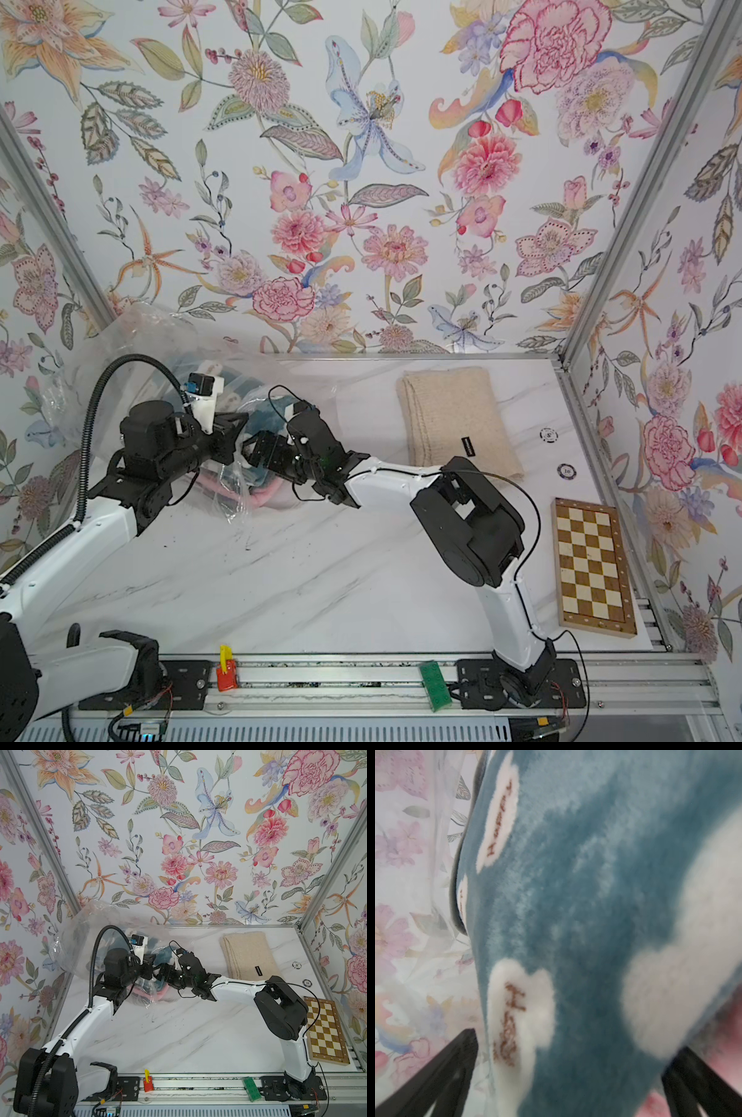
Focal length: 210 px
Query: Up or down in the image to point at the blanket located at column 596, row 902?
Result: Shift up, then it points at the blanket located at column 596, row 902.
